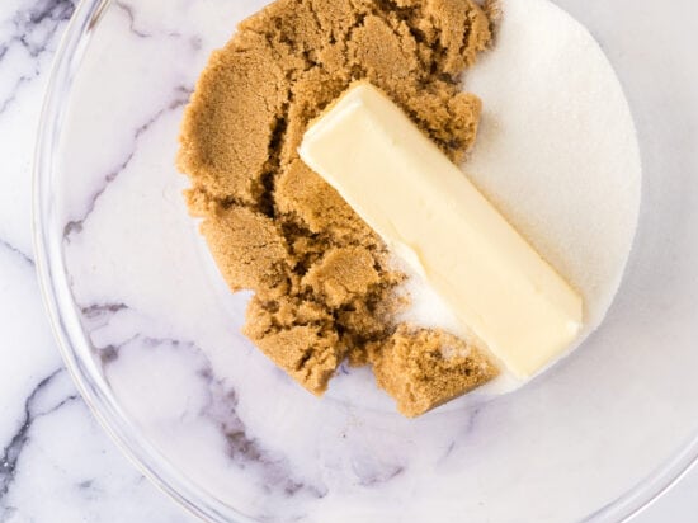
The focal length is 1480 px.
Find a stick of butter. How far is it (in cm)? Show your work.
Pixel: (444, 227)
Edges: (330, 108), (561, 349)
Apparent span = √((561 − 330)² + (349 − 108)²) = 334 px
Actual span ≈ 11.2 cm
Depth = focal length × actual span ÷ apparent span = 1480 × 11.2 ÷ 334 = 49.6 cm
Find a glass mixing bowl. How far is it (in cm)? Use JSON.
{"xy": [353, 441], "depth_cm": 54.9}
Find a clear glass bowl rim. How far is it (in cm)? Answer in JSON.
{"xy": [90, 368], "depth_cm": 54.2}
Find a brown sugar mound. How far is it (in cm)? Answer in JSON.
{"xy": [296, 205], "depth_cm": 51.4}
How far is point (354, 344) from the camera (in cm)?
52.6
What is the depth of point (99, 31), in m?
0.543
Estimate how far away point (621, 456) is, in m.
0.544
